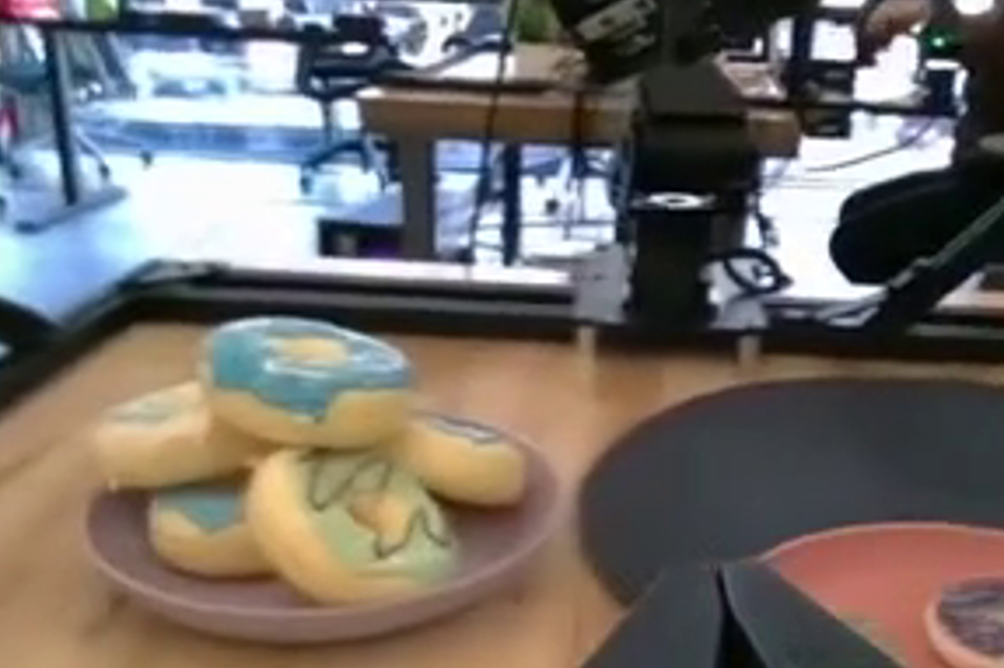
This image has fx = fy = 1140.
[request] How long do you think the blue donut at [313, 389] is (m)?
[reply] 0.08 m
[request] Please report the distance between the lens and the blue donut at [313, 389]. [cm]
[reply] 42 cm
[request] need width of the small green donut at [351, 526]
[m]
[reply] 0.07 m
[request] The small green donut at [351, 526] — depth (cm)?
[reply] 40 cm
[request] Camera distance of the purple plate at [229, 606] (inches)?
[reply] 16 in
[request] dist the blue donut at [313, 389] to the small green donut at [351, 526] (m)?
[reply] 0.05 m
